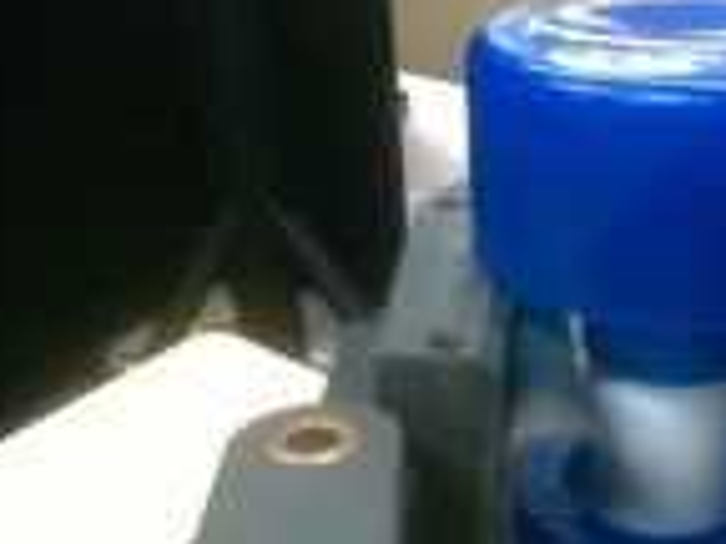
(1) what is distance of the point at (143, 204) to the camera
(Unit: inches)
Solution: ~62 in.
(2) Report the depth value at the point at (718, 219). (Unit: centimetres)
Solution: ~7 cm.
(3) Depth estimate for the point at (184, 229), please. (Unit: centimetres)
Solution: ~164 cm.
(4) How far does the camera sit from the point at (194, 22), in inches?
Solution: ~59 in.
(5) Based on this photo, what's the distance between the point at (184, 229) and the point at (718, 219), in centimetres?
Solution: ~159 cm.
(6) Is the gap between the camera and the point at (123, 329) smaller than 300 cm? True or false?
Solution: True.
